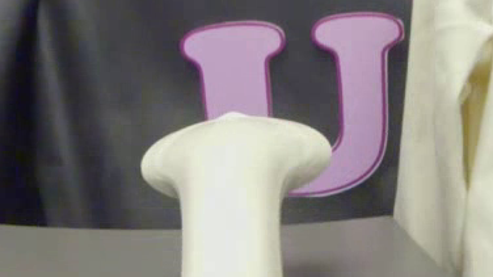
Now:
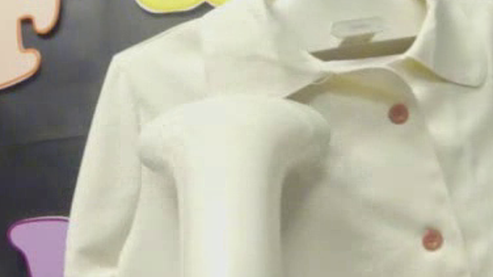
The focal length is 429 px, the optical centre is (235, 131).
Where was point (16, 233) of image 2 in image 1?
[191, 42]
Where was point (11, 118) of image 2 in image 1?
out of view
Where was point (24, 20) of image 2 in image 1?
out of view
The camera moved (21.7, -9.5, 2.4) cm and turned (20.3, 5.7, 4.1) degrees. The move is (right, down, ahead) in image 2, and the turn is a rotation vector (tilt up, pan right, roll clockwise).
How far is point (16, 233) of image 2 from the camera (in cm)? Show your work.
Same point in image 1: (191, 42)
Lens distortion: too large to triangulate
Depth by eye ~ 59.6 cm
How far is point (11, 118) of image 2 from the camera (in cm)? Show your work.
Same point in image 1: out of view, so can't triangulate
Depth by eye ~ 62.7 cm
